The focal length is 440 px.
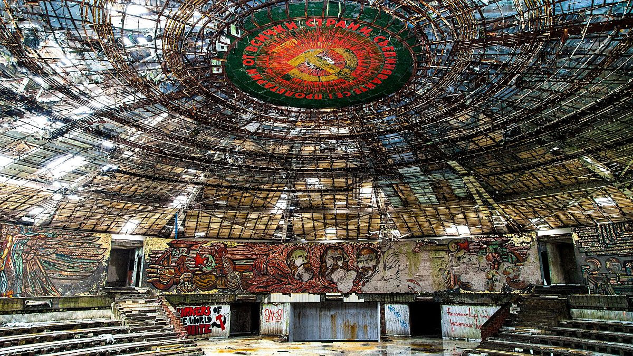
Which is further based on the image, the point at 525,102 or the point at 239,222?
the point at 239,222

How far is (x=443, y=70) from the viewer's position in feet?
57.9

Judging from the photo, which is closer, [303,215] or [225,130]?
[225,130]

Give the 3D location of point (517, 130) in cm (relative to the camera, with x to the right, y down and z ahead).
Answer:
(1054, -251, 2297)

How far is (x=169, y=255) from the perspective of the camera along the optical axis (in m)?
34.9

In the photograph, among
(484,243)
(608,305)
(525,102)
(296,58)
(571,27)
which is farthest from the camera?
(484,243)

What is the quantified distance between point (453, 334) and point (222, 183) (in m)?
21.5

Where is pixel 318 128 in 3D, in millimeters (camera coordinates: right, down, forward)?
(101, -2709, 23953)

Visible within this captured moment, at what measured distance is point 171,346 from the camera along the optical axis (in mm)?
24312

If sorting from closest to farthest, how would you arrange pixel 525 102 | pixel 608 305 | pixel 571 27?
1. pixel 571 27
2. pixel 525 102
3. pixel 608 305

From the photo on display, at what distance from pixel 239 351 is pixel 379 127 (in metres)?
16.8

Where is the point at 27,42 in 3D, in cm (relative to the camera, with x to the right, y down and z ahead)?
(-979, -459, 1484)

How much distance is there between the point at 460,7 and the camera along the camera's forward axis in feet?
44.8

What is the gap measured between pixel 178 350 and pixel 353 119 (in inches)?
603

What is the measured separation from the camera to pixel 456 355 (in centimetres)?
2606

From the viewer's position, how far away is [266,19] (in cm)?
1445

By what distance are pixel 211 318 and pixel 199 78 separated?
77.3 feet

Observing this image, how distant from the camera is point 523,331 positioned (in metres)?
25.7

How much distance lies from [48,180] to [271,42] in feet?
63.8

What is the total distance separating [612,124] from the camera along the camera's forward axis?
21734 mm

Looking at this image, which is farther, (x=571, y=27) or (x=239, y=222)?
(x=239, y=222)

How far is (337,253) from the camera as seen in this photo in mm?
36969

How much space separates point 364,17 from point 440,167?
16.6m
